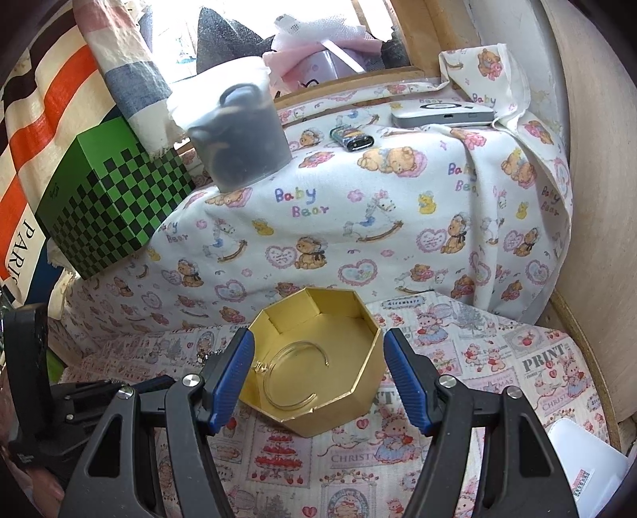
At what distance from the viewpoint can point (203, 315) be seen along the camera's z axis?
0.917 feet

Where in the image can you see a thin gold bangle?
[293,376]

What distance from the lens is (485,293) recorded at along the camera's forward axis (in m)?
0.19

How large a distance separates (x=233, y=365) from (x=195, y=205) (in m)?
0.16

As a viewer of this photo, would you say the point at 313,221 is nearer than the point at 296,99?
Yes

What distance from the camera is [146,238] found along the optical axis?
19.2 centimetres

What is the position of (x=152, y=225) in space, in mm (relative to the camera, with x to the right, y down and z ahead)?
(-168, -44, 202)

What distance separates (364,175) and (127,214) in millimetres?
209

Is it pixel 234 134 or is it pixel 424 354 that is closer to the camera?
pixel 234 134

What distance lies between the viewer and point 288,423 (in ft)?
0.43

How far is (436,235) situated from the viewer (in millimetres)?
186

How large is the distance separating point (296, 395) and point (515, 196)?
25.4 cm

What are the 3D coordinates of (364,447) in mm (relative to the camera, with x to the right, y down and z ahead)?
(31, 123, 133)

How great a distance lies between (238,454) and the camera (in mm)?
152

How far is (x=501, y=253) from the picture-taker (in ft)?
0.64

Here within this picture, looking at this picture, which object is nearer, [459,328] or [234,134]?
[234,134]

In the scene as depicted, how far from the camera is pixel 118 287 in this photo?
0.25m

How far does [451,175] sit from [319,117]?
15.5cm
